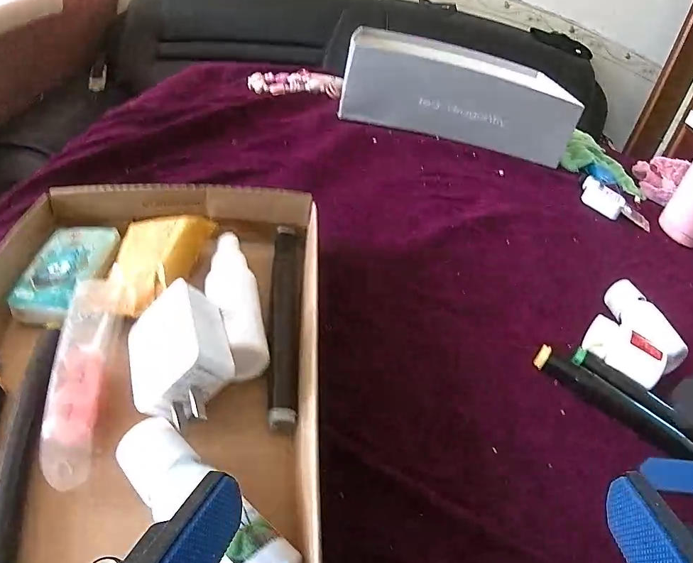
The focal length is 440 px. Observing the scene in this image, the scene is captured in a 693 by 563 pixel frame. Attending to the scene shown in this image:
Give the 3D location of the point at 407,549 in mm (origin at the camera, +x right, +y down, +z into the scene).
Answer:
(22, 110, 154)

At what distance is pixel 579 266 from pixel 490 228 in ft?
0.29

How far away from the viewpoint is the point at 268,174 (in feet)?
1.21

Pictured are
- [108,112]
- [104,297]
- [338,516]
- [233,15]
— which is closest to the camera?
[338,516]

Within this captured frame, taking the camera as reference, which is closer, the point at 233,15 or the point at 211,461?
the point at 211,461

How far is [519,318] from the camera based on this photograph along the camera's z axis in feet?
0.91

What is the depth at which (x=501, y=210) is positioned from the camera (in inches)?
15.18

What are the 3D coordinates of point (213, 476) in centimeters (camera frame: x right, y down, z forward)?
(-3.6, 4.8, 10.1)

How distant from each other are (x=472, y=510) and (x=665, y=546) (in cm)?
12.5

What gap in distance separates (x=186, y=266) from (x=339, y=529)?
0.524 feet

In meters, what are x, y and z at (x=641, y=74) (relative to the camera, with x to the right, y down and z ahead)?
(1.197, -0.973, 1.417)

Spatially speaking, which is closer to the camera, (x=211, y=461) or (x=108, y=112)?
(x=211, y=461)

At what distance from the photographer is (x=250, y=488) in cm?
16.6

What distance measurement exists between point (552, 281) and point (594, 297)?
4.1 cm

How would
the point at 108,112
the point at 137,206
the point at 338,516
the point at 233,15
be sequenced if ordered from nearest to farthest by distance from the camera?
the point at 338,516 → the point at 137,206 → the point at 108,112 → the point at 233,15

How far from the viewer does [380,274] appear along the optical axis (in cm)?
28.8

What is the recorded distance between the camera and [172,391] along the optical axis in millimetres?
162

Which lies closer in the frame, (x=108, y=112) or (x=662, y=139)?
(x=108, y=112)

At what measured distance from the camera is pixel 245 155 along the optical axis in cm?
39.2

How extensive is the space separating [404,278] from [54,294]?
0.720 ft

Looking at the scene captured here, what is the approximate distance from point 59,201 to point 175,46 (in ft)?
4.36

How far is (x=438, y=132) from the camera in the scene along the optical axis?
1.606 feet

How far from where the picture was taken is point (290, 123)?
0.46 m
